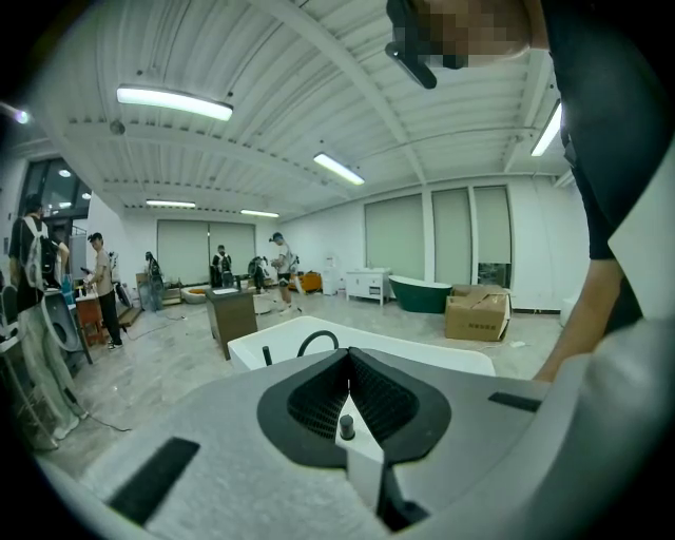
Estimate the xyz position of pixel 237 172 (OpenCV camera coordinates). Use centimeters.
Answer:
(-204.8, -193.8, 253.4)

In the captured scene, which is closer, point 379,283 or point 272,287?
point 379,283

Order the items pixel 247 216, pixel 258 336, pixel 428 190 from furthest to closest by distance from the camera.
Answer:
pixel 247 216 → pixel 428 190 → pixel 258 336

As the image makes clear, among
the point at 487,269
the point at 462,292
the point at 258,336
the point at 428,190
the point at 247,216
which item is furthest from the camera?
the point at 247,216

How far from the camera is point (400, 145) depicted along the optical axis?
5.990ft

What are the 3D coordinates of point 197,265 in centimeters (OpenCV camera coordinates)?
(-485.3, -16.7, 431.3)

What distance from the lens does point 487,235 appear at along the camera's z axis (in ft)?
8.296

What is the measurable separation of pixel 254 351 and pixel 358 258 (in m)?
3.612

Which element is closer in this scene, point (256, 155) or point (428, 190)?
point (256, 155)

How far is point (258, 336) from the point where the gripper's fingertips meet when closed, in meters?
1.212

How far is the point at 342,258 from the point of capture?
4.571m

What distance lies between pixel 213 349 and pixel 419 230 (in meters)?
4.330

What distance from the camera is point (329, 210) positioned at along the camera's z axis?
15.267 ft

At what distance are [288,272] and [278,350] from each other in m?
1.956

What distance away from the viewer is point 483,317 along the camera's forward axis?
61.23 inches

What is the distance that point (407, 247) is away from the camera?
3.572 m

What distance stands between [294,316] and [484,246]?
13.285 ft

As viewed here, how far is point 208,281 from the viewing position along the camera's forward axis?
15.083ft

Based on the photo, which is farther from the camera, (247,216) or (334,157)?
(247,216)

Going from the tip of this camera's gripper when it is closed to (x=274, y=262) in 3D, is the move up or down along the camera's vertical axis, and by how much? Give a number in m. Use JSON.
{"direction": "up", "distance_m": 0.202}

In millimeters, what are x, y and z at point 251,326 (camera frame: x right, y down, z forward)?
(-1103, 692, 1746)

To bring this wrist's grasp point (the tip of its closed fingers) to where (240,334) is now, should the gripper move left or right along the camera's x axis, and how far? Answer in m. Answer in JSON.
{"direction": "left", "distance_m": 1.203}

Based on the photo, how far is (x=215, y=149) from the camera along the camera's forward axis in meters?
1.556

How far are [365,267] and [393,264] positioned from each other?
77.3 centimetres

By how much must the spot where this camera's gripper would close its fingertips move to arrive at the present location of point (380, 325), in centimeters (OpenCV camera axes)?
(61.7, 84.0, 234.9)

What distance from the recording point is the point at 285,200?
4437mm

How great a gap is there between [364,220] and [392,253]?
1.149 metres
